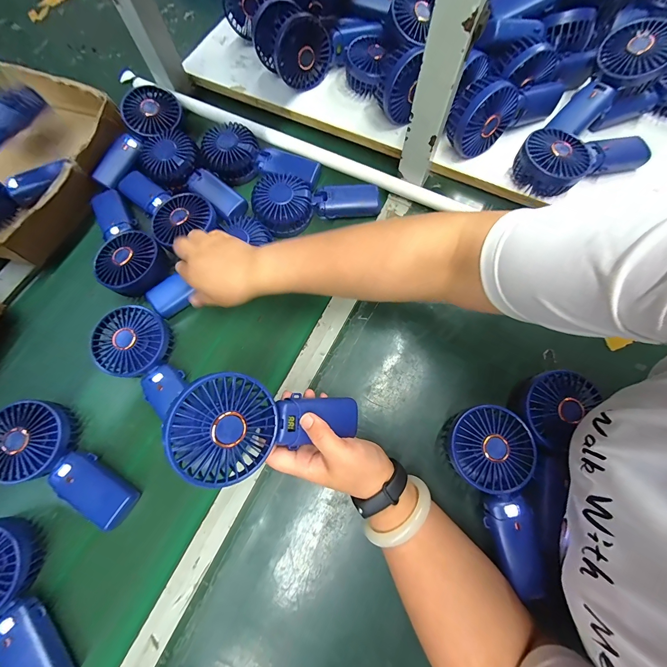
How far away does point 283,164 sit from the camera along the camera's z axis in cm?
48.1

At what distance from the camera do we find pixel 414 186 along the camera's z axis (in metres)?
0.45

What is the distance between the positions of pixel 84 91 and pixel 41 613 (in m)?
0.68

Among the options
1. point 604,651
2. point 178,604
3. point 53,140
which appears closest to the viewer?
point 604,651

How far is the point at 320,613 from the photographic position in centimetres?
32.4

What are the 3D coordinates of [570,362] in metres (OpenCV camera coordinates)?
(0.295, 0.036, 0.392)

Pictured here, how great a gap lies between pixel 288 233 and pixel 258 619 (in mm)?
458

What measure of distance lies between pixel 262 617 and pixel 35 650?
0.21 metres

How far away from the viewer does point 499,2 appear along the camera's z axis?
0.42 meters

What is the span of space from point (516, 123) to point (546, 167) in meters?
0.09

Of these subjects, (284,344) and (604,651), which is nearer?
(604,651)

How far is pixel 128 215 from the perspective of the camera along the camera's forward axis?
45.2cm

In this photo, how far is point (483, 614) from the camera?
0.26m

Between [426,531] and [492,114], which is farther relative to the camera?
[492,114]

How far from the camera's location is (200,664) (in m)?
0.31

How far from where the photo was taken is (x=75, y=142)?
542mm

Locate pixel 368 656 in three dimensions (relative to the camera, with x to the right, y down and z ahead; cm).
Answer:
(3.5, 32.2, 31.4)

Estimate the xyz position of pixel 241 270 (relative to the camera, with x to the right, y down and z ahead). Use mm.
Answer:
(-101, -70, 346)

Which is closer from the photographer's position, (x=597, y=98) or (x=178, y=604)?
(x=178, y=604)

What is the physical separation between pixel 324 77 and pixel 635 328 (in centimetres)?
56.2

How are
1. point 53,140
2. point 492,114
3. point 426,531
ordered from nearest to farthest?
1. point 426,531
2. point 492,114
3. point 53,140

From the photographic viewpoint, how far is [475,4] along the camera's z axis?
25.7 centimetres

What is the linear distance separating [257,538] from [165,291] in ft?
1.05
